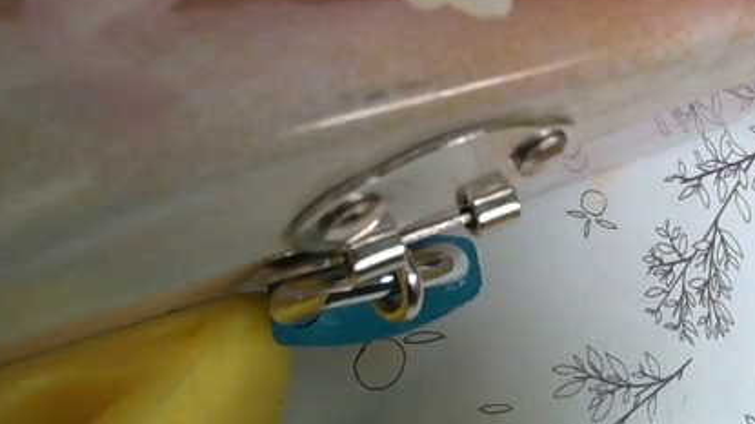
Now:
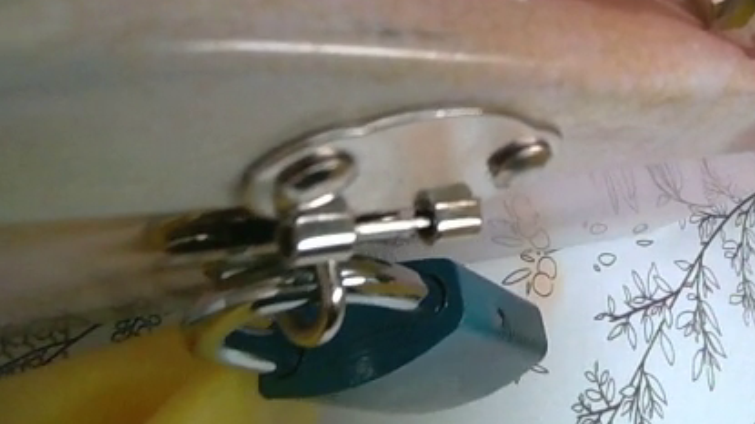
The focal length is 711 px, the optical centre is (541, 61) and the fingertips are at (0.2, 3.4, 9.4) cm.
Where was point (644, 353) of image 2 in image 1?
[718, 212]
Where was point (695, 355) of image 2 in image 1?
out of view
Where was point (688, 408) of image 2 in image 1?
out of view
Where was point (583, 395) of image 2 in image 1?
[654, 248]
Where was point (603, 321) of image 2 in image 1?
[673, 182]
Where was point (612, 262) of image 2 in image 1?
[681, 130]
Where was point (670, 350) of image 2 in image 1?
[746, 209]
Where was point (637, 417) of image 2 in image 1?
[712, 268]
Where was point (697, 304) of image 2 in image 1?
out of view
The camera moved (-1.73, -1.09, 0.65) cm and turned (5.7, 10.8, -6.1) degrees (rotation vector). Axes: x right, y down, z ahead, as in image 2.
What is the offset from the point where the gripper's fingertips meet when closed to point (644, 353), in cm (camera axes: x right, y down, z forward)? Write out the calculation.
In image 1: (718, 212)
Lens distortion: small
Without the rotation = (718, 212) rotated by (-5.7, -10.8, 6.1) degrees = (563, 294)
Parallax in x = 563 - 644 = -81 px
Pixels from centre = 563 - 541 = 22 px
Depth = (focal length · move right - pixels from centre · move ahead) / parallax = (711 · (-1.73) - 22 · 0.65) / (-81) = (-1230.03 - 14.3) / (-81) = -1244.33 / (-81) = 15.4 cm
Right of the camera = (x - centre x) · depth / focal length = (644 - 541) · 15.4 / 711 = 2.2 cm
Down from the camera = (y - centre y) · depth / focal length = (353 - 61) · 15.4 / 711 = 6.3 cm
Offset = (right, down, depth) - fingertips = (2.2, 6.3, 15.4) - (0.2, 3.4, 9.4) = (2.0, 2.9, 6.0) cm
Between the fingers? no
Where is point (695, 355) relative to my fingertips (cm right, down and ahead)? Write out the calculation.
In image 1: out of view, so can't triangulate
Depth ≈ 16.3 cm
Right of the camera = (x - centre x) · depth / focal length = (695 - 541) · 16.3 / 711 = 3.5 cm
Down from the camera = (y - centre y) · depth / focal length = (355 - 61) · 16.3 / 711 = 6.7 cm
Offset = (right, down, depth) - fingertips = (3.5, 6.7, 16.3) - (0.2, 3.4, 9.4) = (3.3, 3.3, 6.9) cm
Between the fingers? no
